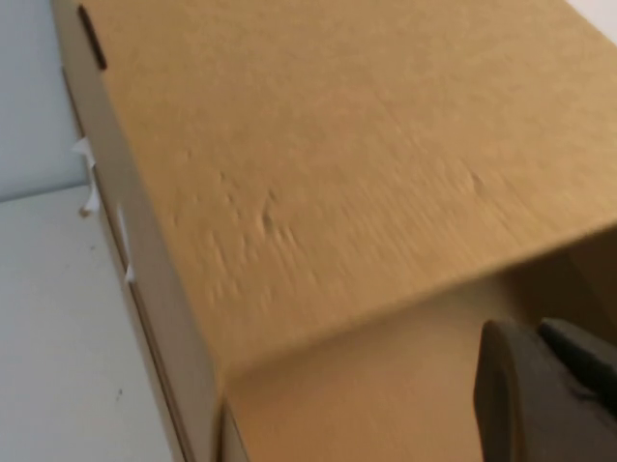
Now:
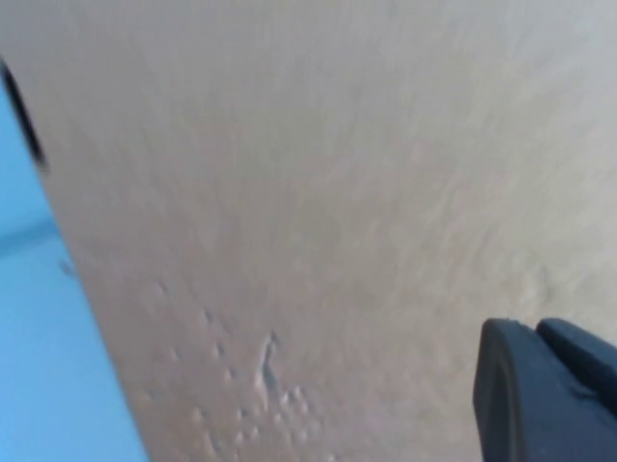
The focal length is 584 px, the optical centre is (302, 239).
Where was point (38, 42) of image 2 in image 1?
out of view
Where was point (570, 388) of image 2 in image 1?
on the gripper
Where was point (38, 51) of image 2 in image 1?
out of view
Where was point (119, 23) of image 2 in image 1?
out of view
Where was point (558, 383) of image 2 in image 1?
on the gripper
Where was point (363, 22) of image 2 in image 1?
out of view
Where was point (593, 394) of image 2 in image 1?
on the gripper
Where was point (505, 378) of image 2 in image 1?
on the gripper
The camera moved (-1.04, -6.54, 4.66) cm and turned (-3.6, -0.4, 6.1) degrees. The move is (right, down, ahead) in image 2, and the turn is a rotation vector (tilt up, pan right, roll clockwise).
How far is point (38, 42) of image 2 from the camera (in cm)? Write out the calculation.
In image 1: out of view, so can't triangulate
Depth: about 23.9 cm
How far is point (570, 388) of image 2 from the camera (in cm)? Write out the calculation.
In image 1: it moves with the camera, so can't triangulate
Depth: about 8.9 cm
